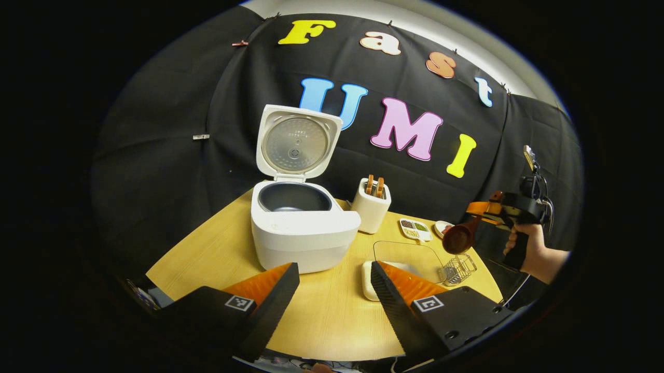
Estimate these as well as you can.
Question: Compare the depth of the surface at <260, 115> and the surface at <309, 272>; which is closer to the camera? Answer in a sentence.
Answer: Looking at the surface at <260, 115> and the surface at <309, 272>, the camera sits closer to the surface at <309, 272>.

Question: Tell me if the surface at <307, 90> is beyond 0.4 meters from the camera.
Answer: yes

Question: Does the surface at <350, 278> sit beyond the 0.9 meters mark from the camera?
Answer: no

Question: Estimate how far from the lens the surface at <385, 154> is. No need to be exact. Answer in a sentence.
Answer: In this image, the depth of the surface at <385, 154> is roughly 0.80 meters.

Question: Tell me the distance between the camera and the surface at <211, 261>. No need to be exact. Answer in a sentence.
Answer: The range from the camera to the surface at <211, 261> is 0.31 meters.

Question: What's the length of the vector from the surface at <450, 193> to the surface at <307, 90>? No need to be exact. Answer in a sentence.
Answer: The direct distance between the surface at <450, 193> and the surface at <307, 90> works out to 1.08 meters.

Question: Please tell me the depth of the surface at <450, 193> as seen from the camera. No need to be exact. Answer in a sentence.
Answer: In camera coordinates, the surface at <450, 193> has a depth of 0.87 meters.

